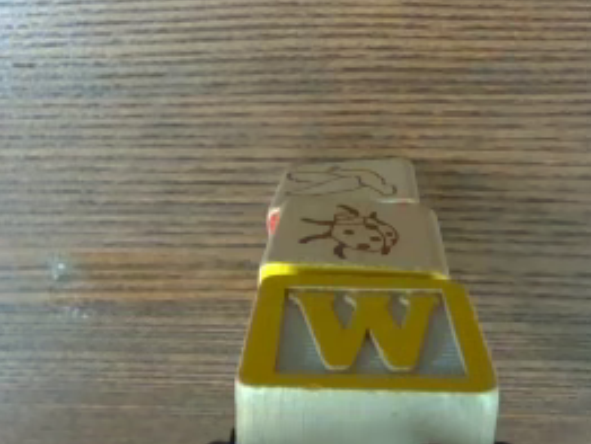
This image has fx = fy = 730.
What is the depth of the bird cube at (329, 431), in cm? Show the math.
Real size ≈ 3.1 cm
Edge pixels: (236, 429), (493, 436)
Size in the image = √((493 − 236)² + (436 − 429)²) = 257 px
Distance = focal length × real size / size in the image = 730 × 3.1 / 257 = 8.8 cm
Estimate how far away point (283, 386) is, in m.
0.087
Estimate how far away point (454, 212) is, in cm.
17.4
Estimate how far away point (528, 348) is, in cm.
18.6
